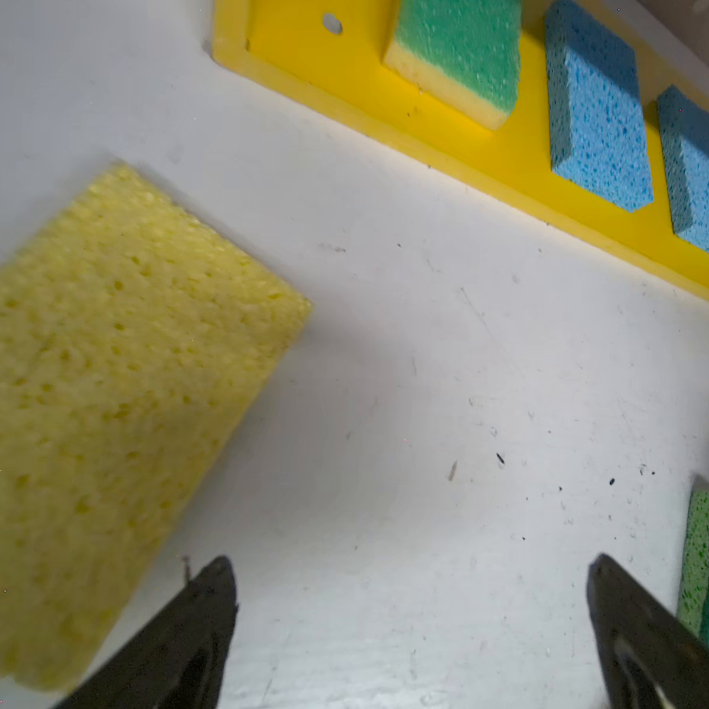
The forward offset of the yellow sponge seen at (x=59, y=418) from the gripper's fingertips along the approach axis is 28 mm.
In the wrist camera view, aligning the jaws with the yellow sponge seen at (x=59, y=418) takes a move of 94 mm to the left and 23 mm up.
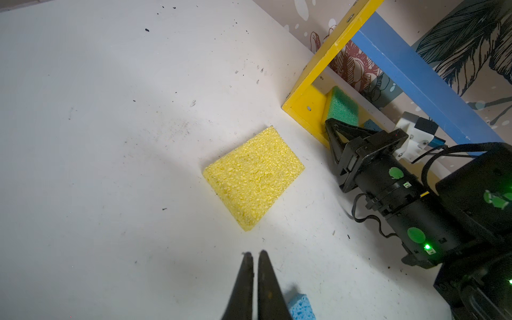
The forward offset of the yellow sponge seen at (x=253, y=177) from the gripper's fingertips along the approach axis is 115 mm.
